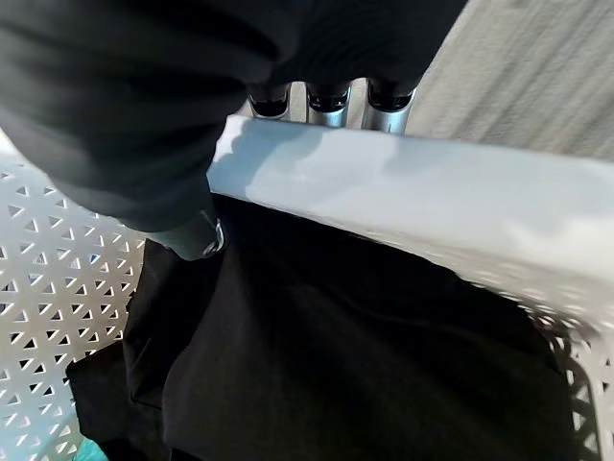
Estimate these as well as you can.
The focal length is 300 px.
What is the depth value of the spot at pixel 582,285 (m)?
~0.079 m.
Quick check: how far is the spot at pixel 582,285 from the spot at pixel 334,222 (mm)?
~67 mm.
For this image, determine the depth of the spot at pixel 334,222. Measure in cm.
~9.3 cm.
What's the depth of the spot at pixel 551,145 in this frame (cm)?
~55.0 cm.
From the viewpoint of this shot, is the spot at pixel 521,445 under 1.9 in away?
No.
